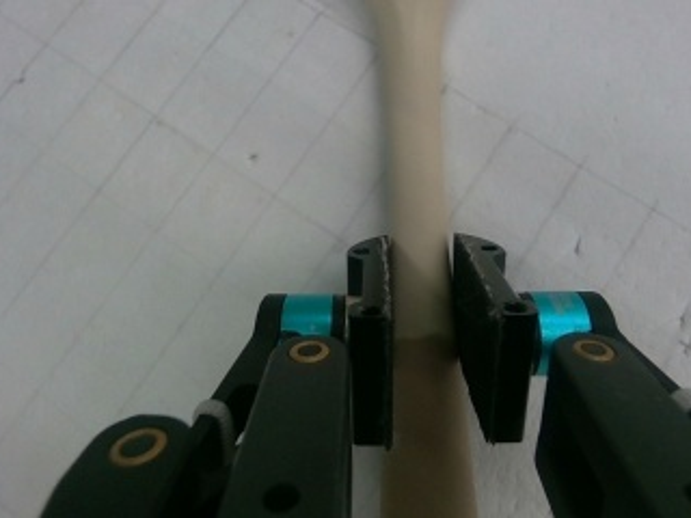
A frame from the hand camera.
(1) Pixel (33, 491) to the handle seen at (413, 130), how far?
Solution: 0.124 m
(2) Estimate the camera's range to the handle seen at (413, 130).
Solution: 0.114 m
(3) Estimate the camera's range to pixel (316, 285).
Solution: 0.113 m
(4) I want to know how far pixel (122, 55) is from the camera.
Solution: 0.129 m
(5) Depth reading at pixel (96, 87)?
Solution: 0.128 m
